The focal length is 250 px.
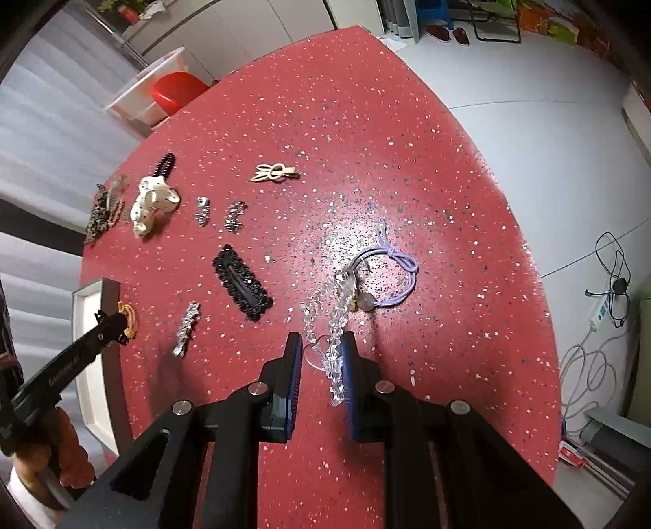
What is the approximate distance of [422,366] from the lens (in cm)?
16.2

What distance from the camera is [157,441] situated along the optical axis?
4.7 centimetres

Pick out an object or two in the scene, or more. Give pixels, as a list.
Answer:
- purple hair tie (391, 277)
- clear crystal bead chain (332, 322)

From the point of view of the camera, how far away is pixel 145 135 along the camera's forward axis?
2.842ft

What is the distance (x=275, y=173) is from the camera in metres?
0.23

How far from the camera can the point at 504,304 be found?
0.15m

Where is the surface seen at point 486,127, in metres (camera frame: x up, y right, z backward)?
(0.592, 0.663, -0.689)

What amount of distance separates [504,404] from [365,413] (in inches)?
6.03

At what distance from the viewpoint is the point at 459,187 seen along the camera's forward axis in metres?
0.17

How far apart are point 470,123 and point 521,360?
99.4 centimetres

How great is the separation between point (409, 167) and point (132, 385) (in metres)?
0.43

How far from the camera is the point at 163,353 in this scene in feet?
0.80

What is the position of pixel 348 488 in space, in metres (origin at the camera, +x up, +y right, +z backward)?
(-0.178, 0.025, -0.156)

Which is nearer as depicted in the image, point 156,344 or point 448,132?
point 448,132

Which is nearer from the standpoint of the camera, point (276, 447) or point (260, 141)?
point (276, 447)

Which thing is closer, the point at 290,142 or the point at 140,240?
the point at 290,142

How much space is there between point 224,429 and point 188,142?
0.40 meters

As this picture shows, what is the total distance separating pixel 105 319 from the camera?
160mm
